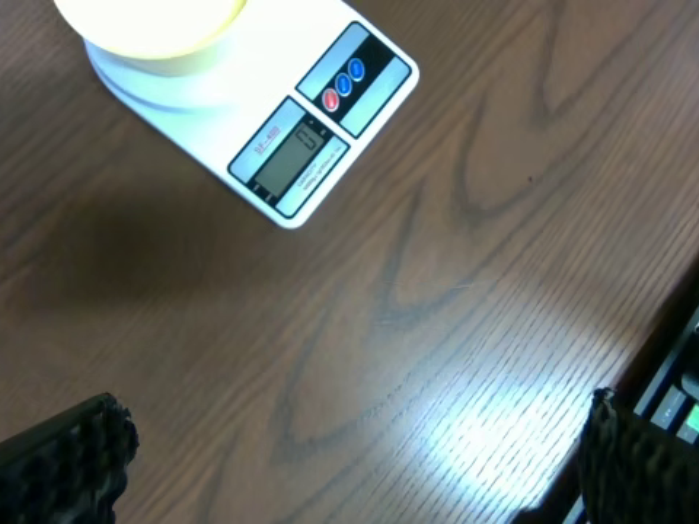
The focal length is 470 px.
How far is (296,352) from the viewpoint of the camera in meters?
0.327

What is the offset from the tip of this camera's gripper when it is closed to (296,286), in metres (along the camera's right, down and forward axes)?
(-0.038, -0.017, 0.237)

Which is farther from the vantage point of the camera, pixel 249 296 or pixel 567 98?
pixel 567 98

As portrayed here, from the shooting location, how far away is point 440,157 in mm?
346

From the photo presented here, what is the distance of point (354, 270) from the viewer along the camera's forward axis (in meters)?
0.335

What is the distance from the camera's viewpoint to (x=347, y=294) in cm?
33.2

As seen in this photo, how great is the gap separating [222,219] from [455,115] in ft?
0.611

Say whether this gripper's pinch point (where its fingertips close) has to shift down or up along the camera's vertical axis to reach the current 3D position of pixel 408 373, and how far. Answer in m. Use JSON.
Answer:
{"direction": "down", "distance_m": 0.044}

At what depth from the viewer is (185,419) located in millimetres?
319

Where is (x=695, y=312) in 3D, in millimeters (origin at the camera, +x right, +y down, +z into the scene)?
(240, 35, 319)

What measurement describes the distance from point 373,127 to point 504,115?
102 mm

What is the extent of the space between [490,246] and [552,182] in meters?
0.069

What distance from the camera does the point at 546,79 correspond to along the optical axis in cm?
35.6

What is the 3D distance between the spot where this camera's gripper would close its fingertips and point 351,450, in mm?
244

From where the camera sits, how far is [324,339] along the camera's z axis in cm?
32.9

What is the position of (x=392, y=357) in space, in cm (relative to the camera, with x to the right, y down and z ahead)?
(3.0, 6.6, 32.9)

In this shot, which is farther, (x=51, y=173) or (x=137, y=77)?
(x=51, y=173)

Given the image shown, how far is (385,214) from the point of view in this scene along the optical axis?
340mm

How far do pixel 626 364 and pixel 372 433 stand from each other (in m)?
0.189

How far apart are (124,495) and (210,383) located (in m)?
0.090

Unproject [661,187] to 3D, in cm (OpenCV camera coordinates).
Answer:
(23.6, -5.7, 34.9)

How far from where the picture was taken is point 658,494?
7.1 cm

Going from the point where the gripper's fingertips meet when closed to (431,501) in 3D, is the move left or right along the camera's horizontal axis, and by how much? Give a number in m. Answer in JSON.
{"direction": "right", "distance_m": 0.055}

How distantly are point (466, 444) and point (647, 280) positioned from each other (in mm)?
179

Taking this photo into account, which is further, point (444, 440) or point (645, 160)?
point (645, 160)
